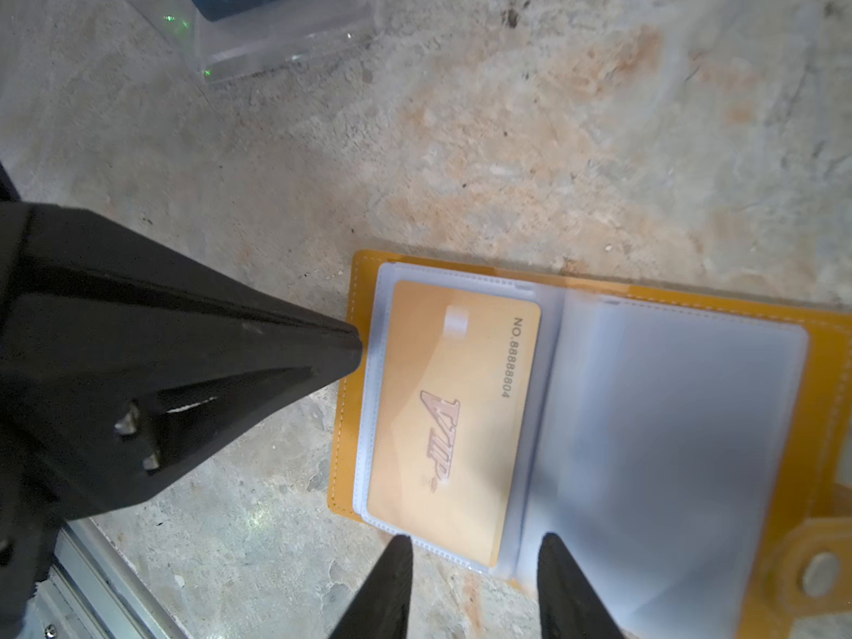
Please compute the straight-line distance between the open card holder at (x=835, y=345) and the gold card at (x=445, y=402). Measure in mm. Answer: 112
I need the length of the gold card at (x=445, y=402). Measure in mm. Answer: 86
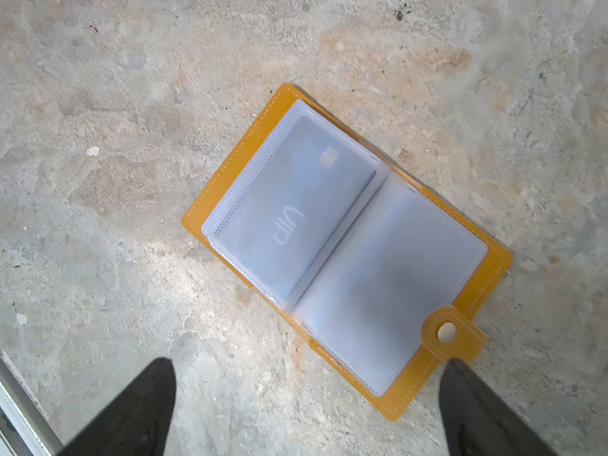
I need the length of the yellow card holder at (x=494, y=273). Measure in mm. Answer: 168
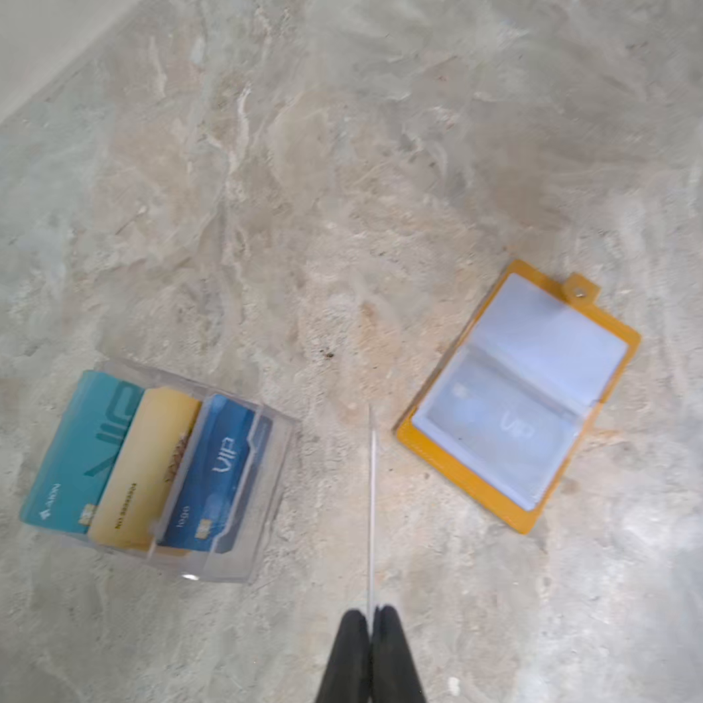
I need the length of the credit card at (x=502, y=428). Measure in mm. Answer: 96
